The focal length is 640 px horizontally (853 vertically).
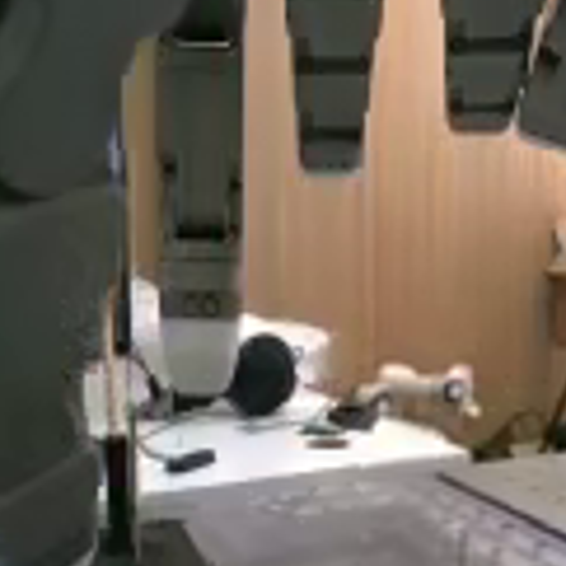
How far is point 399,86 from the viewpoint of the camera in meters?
2.96

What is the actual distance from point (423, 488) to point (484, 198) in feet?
9.55

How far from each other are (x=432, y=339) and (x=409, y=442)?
2247 mm

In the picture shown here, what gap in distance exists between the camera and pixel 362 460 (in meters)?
0.76

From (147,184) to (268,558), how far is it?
2.49m

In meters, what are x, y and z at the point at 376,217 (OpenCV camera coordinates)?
(0.418, -0.215, 2.900)

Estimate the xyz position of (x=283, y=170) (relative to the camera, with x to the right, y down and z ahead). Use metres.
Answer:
(0.001, -0.346, 2.723)

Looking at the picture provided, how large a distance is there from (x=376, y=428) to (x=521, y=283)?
2564mm

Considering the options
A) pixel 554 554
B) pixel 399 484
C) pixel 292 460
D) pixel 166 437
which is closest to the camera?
pixel 554 554

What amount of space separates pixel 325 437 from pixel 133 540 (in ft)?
1.95

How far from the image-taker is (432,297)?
118.91 inches

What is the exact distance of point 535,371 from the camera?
129.14 inches

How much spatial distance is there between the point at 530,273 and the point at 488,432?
655 mm

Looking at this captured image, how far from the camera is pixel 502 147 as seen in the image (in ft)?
10.48

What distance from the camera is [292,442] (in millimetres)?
852

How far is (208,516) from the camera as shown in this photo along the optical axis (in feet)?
1.19

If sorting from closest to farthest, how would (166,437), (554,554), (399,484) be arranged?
(554,554) → (399,484) → (166,437)

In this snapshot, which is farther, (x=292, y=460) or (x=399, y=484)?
(x=292, y=460)

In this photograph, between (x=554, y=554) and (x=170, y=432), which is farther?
(x=170, y=432)

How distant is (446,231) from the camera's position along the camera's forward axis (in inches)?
120.42

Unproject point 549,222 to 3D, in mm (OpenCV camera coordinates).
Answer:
(1374, -232, 3317)

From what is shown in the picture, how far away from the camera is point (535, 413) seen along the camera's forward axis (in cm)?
325.3
